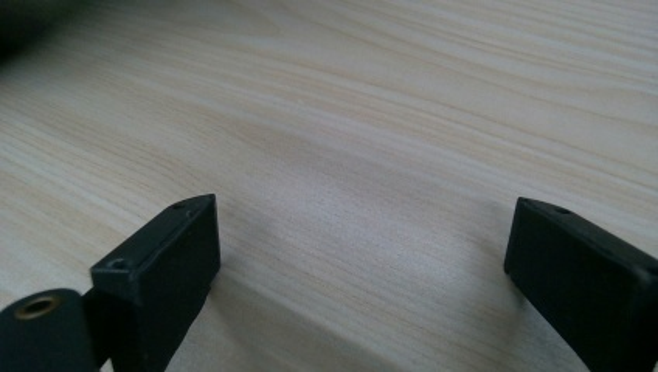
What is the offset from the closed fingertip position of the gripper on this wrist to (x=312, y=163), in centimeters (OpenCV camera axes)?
(-1.4, -1.4, 0.7)

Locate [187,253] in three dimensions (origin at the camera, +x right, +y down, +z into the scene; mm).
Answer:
(-28, 13, 66)

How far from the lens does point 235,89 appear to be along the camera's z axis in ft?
0.45

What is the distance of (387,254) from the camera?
104 millimetres

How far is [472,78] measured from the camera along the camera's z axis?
13.8 centimetres

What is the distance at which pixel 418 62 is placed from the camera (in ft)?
0.47

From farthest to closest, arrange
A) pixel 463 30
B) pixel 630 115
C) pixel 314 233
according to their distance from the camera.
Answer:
pixel 463 30, pixel 630 115, pixel 314 233

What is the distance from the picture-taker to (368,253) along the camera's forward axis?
0.10m

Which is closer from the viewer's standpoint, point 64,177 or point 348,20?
point 64,177

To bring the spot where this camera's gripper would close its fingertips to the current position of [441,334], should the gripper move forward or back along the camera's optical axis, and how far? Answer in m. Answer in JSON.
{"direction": "back", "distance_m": 0.019}

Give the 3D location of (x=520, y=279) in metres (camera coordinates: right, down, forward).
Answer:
(0.052, 0.026, 0.091)

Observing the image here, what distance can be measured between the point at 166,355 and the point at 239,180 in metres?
0.06

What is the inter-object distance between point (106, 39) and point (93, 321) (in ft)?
0.47

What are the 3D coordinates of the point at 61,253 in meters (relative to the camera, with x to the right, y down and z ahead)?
(-0.084, 0.021, 0.105)

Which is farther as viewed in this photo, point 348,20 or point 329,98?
point 348,20

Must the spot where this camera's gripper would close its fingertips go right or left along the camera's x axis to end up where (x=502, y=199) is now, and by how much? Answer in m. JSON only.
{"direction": "right", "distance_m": 0.049}

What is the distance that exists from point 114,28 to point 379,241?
0.501 ft

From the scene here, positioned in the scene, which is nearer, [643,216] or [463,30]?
[643,216]

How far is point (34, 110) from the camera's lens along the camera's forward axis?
131 mm

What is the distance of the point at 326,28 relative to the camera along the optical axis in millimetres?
153

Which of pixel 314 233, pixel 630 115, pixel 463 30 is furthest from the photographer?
pixel 463 30

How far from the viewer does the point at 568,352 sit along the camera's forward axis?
9.1 centimetres

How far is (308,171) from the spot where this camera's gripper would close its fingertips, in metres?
0.02

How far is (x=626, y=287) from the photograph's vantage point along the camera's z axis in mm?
56

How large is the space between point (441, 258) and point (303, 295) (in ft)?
0.14
